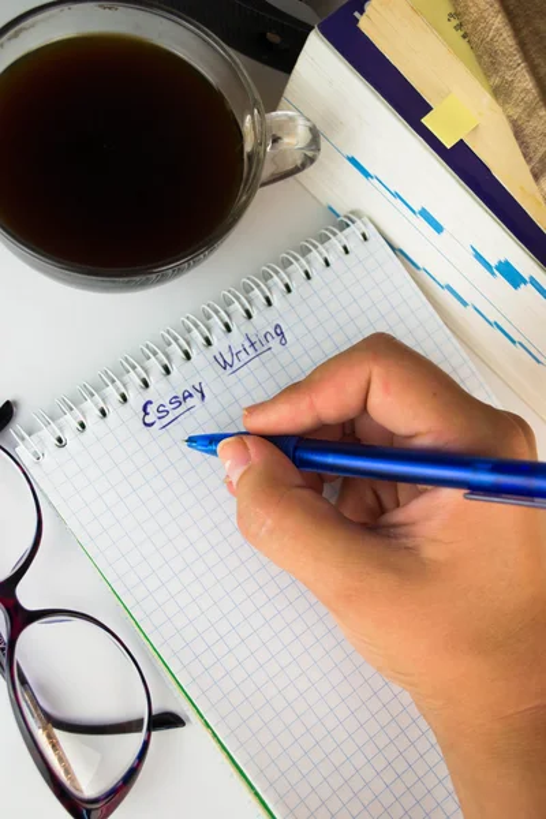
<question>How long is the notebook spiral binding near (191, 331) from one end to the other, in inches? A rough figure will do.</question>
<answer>4</answer>
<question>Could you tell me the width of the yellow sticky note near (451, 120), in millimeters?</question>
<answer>13</answer>
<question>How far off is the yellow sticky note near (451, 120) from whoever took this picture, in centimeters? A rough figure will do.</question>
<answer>28</answer>
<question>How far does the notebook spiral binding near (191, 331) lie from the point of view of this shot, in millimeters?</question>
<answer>312</answer>
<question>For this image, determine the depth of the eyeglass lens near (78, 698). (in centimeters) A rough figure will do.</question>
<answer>31</answer>
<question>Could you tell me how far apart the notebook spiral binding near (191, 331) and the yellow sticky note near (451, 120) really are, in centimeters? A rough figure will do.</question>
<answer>9</answer>
